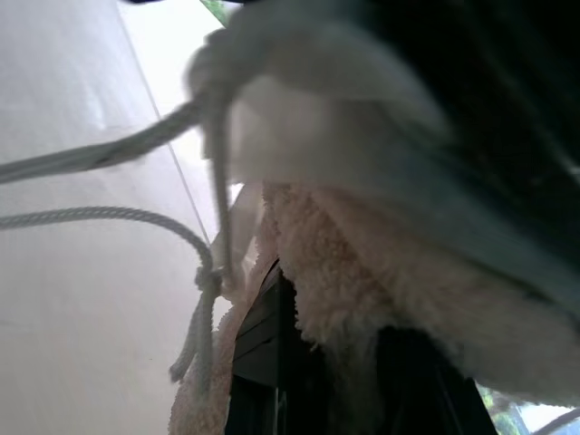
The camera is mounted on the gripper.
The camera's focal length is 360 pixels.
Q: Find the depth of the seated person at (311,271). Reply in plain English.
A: I can't tell, because I don't see any seated person.
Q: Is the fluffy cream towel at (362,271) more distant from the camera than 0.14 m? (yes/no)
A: No
